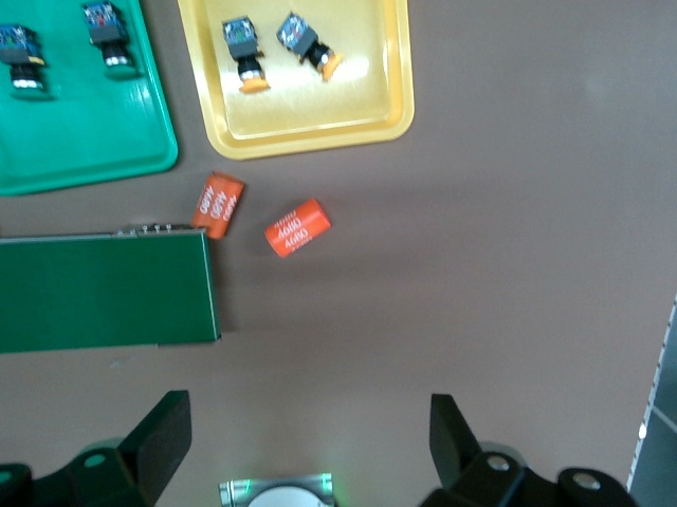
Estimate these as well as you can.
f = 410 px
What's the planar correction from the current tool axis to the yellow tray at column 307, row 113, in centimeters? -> left: 3.0 and up: 20.1
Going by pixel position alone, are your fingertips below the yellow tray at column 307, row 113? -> yes
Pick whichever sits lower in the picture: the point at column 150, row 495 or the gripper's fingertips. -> the point at column 150, row 495
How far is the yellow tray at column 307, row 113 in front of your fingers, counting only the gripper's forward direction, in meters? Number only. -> 0.400
